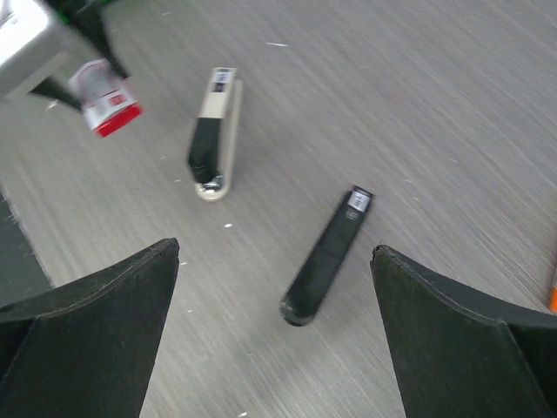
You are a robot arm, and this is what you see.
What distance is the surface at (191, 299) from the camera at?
about 0.353 m
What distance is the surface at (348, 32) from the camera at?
about 0.430 m
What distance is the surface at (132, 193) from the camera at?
about 0.386 m
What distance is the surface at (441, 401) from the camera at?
about 0.086 m
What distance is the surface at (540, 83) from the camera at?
about 0.399 m
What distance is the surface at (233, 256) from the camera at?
about 0.362 m
